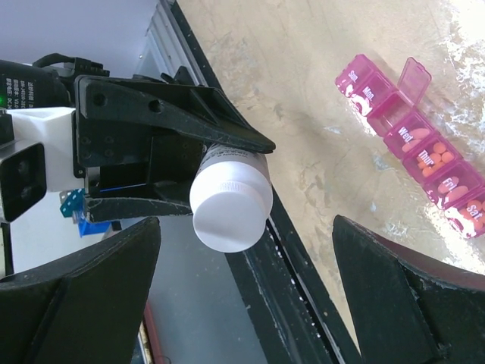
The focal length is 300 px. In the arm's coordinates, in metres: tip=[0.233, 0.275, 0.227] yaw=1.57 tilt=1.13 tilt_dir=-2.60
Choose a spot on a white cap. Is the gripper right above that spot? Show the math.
White cap: at (229, 214)
Going straight down, the gripper lands at: (257, 221)
Offset right in the picture ≈ -0.011 m
Offset up in the picture ≈ 0.004 m
Picture right, in the arm's axes = (cos(yaw), sin(yaw)) = (cos(1.57), sin(1.57)) = (0.001, 1.000)
Picture up, in the arm's axes = (-sin(yaw), cos(yaw)) = (-1.000, 0.001)
Move = offset right · picture right + offset up · picture up = -0.011 · (0.001, 1.000) + 0.004 · (-1.000, 0.001) = (-0.004, -0.011) m
Target = tip + move = (0.233, 0.275) + (-0.004, -0.011) = (0.229, 0.264) m
Length of the move = √((-0.004)² + (-0.011)²) = 0.012 m
Lined up (within 0.02 m)? 0.012 < 0.02, so yes
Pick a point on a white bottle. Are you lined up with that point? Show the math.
White bottle: at (231, 191)
Going straight down, the gripper lands at: (257, 221)
Offset right in the picture ≈ -0.007 m
Offset up in the picture ≈ 0.016 m
Picture right, in the arm's axes = (cos(yaw), sin(yaw)) = (cos(1.57), sin(1.57)) = (0.001, 1.000)
Picture up, in the arm's axes = (-sin(yaw), cos(yaw)) = (-1.000, 0.001)
Move = offset right · picture right + offset up · picture up = -0.007 · (0.001, 1.000) + 0.016 · (-1.000, 0.001) = (-0.016, -0.007) m
Target = tip + move = (0.233, 0.275) + (-0.016, -0.007) = (0.217, 0.268) m
Length of the move = √((-0.016)² + (-0.007)²) = 0.017 m
Lined up (within 0.02 m)? 0.017 < 0.02, so yes
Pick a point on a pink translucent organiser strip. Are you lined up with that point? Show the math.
Pink translucent organiser strip: at (452, 183)
Going straight down, the gripper lands at: (257, 221)
Offset right in the picture ≈ 0.044 m
Offset up in the picture ≈ 0.022 m
Picture right, in the arm's axes = (cos(yaw), sin(yaw)) = (cos(1.57), sin(1.57)) = (0.001, 1.000)
Picture up, in the arm's axes = (-sin(yaw), cos(yaw)) = (-1.000, 0.001)
Move = offset right · picture right + offset up · picture up = 0.044 · (0.001, 1.000) + 0.022 · (-1.000, 0.001) = (-0.022, 0.044) m
Target = tip + move = (0.233, 0.275) + (-0.022, 0.044) = (0.211, 0.319) m
Length of the move = √((-0.022)² + 0.044²) = 0.049 m
Lined up (within 0.02 m)? 0.049 ≥ 0.02, so no
